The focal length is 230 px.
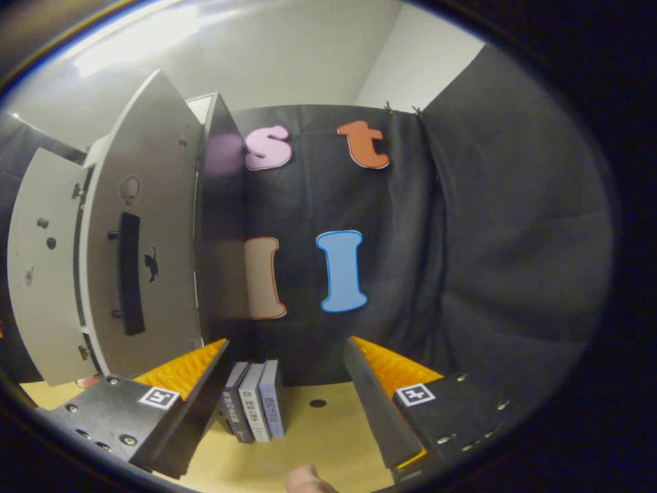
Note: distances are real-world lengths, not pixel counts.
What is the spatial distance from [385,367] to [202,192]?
1.524 feet

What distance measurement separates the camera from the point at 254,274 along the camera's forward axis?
0.722 meters

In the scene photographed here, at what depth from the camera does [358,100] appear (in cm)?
175.2

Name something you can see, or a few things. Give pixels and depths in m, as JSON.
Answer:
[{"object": "dark bar handle", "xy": [130, 272], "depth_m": 0.195}]

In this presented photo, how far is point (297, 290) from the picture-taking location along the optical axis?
2.431ft

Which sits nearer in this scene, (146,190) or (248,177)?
(146,190)

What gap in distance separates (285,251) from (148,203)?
1.721 ft

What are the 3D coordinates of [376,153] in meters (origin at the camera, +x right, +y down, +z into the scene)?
(0.216, -0.439, 0.840)

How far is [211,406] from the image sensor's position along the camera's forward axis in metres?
0.074

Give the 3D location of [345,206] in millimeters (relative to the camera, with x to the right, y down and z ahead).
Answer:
(67, -166, 792)

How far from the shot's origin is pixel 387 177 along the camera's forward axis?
0.840 metres

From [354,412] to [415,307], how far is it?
498 mm

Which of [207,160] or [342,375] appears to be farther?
[342,375]

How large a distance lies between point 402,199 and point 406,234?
15.9 cm

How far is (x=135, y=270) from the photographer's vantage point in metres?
0.207

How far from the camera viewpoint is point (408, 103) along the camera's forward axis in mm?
1009

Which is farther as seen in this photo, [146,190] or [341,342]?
[341,342]

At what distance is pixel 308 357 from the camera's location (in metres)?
0.729
